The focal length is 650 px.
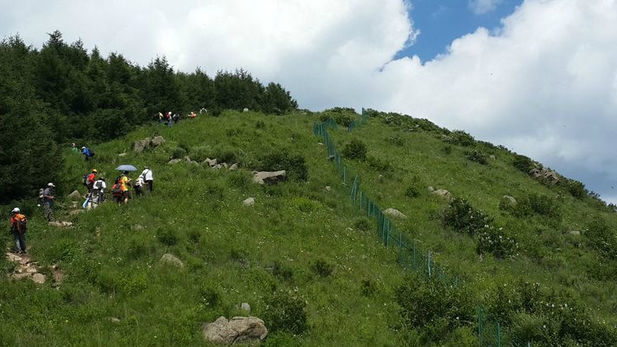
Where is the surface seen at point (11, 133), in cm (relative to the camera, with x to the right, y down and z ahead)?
(-1391, -184, 2907)

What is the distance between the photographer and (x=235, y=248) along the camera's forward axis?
23208 millimetres

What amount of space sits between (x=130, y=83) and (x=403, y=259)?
114 feet

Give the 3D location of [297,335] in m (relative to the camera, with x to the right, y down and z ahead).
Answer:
(-0.33, 4.34, 17.51)

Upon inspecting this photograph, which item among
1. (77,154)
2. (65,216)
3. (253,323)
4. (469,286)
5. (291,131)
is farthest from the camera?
(291,131)

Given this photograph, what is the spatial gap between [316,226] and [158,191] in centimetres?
746

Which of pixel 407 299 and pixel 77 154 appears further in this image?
pixel 77 154

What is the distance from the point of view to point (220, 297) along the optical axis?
741 inches

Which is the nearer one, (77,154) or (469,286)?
(469,286)

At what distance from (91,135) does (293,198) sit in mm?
20168

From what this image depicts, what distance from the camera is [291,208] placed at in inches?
1132

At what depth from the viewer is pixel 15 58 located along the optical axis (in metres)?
51.0

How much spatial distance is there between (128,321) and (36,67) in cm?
3572

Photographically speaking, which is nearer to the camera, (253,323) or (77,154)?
(253,323)

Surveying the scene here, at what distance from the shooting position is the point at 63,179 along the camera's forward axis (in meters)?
31.3

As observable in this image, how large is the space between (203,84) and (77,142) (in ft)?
87.8

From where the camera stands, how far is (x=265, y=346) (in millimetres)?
16780

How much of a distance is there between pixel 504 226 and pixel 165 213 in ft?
53.7

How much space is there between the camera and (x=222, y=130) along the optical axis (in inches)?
1652

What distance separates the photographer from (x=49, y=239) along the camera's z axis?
23263mm

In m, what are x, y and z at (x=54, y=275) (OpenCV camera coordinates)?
(-8.19, 3.29, 20.17)

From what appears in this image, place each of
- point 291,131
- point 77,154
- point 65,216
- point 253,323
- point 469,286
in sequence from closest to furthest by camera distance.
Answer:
point 253,323 < point 469,286 < point 65,216 < point 77,154 < point 291,131

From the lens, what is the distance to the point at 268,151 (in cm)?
3841
